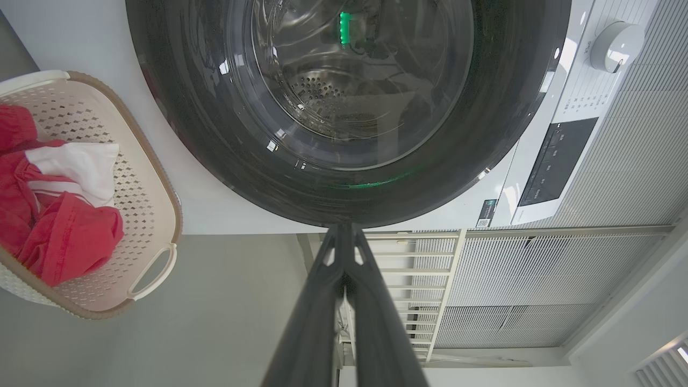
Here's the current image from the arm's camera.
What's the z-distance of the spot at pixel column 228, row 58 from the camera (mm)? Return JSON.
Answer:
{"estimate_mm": 352}
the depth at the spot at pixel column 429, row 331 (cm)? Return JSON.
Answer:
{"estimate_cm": 209.0}
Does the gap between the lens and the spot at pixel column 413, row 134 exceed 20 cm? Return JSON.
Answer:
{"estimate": true}
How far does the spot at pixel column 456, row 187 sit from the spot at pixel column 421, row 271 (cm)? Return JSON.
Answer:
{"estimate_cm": 147.0}
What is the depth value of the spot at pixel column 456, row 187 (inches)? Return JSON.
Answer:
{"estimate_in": 15.5}
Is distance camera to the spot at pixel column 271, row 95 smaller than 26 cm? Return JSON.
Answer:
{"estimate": false}
